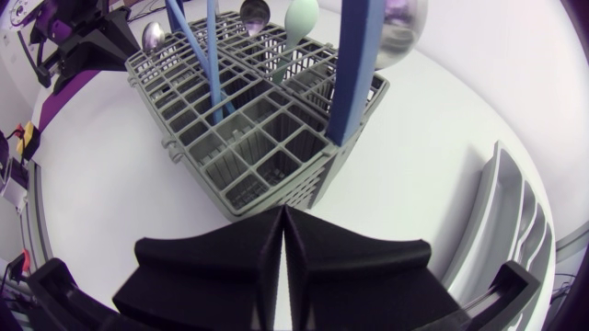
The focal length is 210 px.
> In this picture, how far from the camera is the surface at <423, 195>?
221 mm
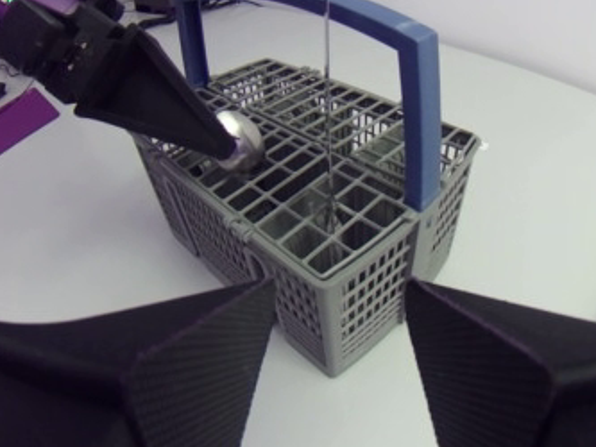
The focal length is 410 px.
> In this picture, how far from the camera is the surface at <233, 387>?
100 mm
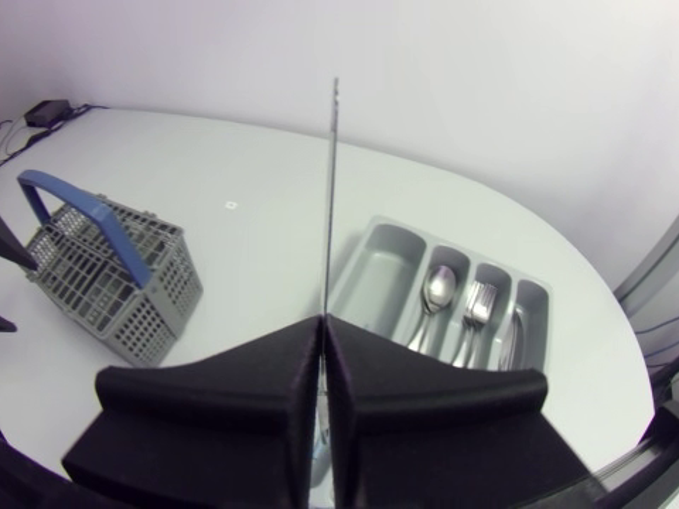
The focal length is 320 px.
> In this picture, how far from the camera is the surface at <444, 317>?
402 mm
